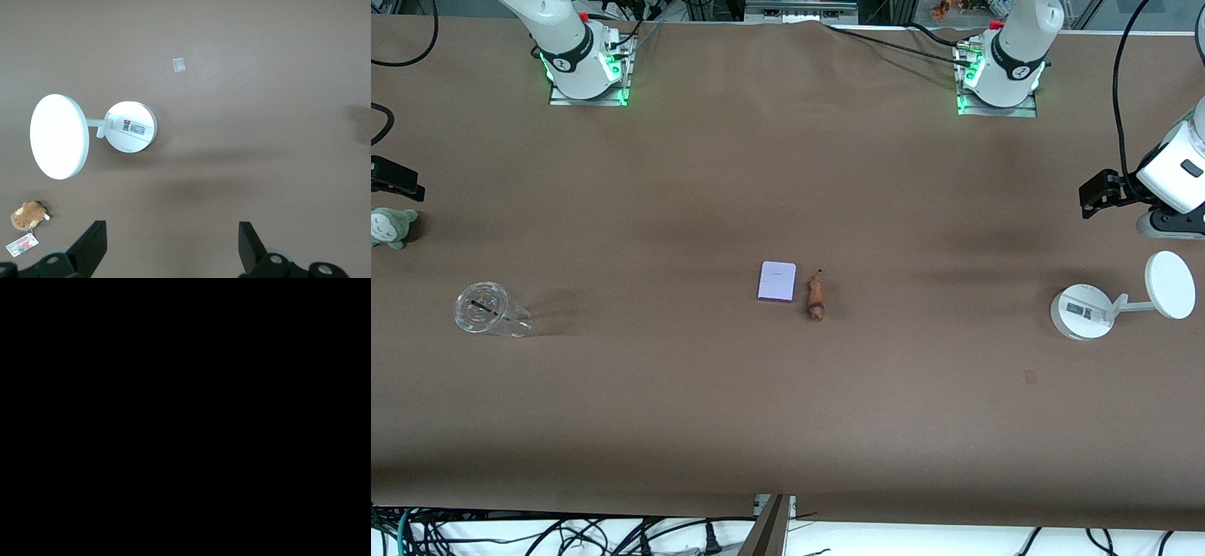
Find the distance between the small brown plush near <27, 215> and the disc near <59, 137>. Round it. 0.40 metres
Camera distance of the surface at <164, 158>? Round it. 0.55 metres
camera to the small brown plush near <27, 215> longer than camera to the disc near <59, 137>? yes
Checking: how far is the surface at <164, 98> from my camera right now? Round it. 0.52 metres
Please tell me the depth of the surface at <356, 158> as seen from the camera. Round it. 0.52 metres
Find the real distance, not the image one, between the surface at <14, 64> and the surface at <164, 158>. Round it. 0.42 metres
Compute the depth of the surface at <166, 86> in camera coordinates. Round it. 0.52 metres
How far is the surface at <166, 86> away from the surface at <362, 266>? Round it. 0.65 metres
